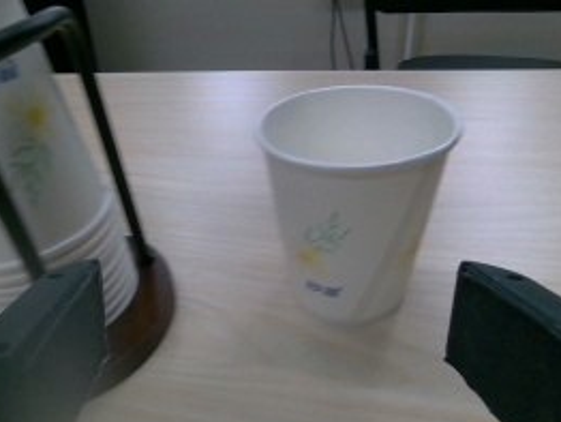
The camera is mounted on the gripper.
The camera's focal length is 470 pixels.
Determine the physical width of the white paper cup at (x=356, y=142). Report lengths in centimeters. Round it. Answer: Maybe 6 cm.
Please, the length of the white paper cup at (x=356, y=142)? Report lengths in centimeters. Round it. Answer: About 10 cm.
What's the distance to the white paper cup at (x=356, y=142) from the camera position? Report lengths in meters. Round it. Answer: The camera is 0.20 m from the white paper cup at (x=356, y=142).
